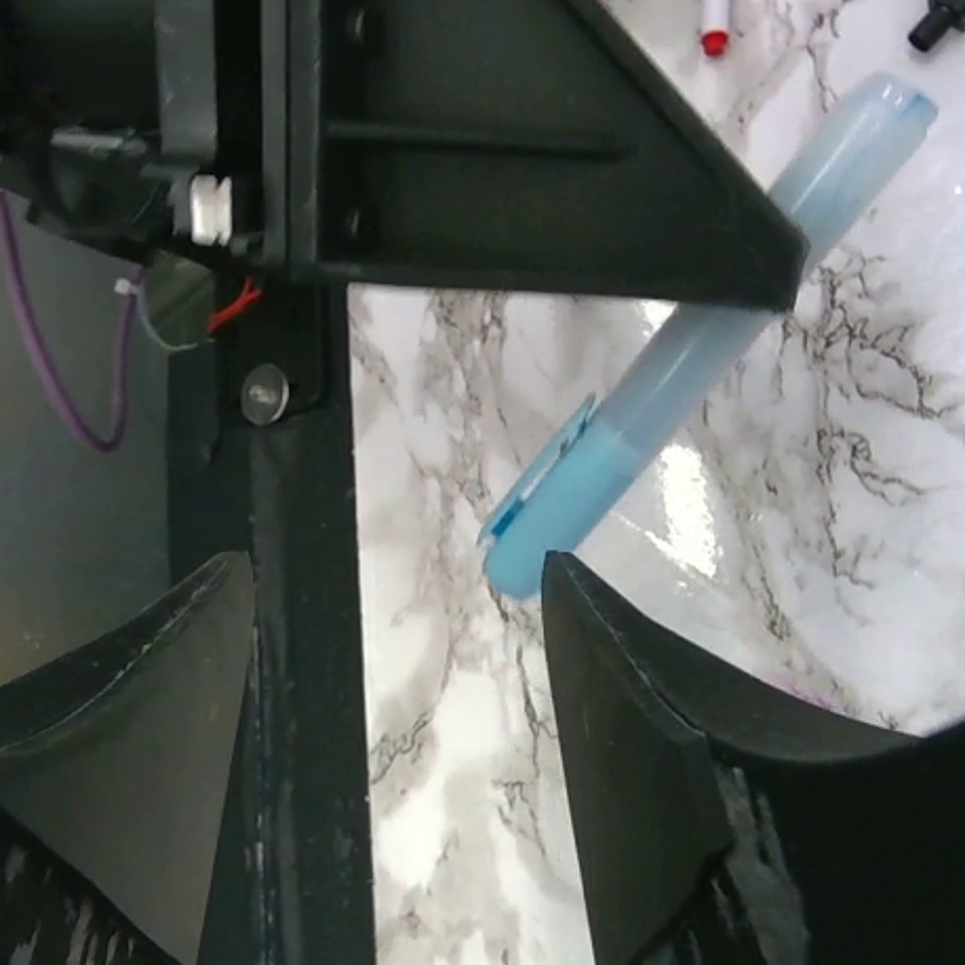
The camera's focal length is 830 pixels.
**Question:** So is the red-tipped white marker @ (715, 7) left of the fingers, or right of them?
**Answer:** right

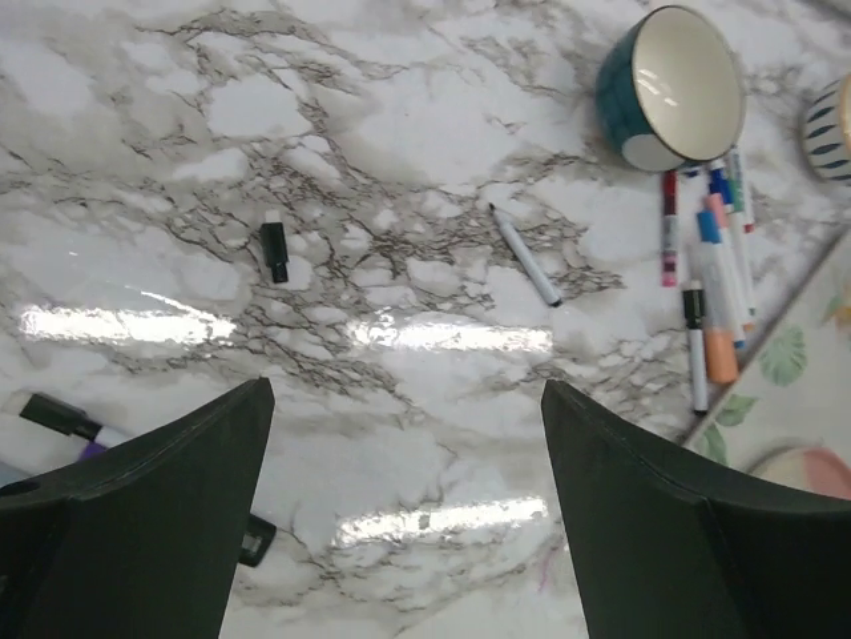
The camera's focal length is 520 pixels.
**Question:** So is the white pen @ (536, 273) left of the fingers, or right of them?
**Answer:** right

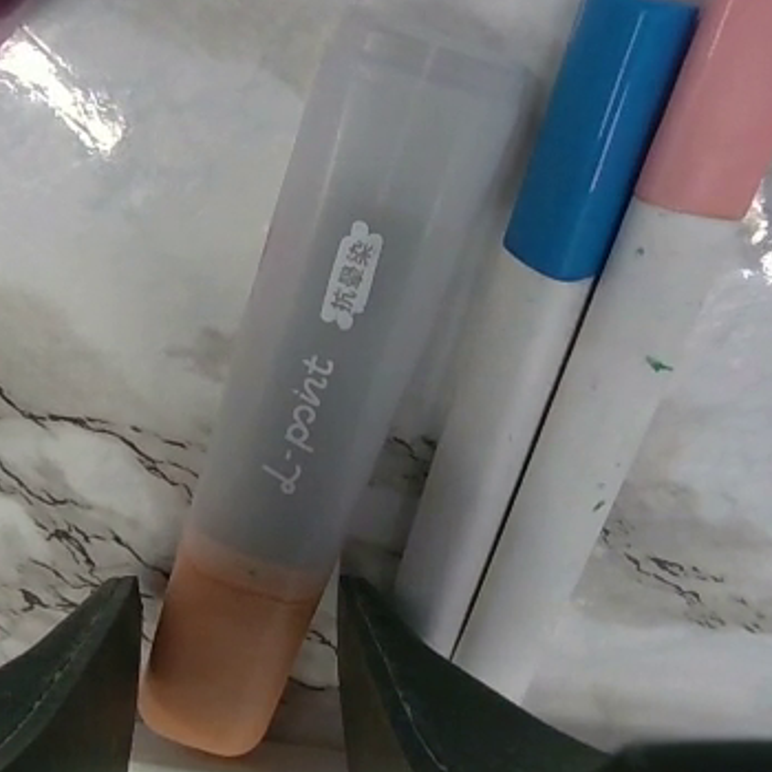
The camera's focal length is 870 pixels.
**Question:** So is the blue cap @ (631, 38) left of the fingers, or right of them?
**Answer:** right

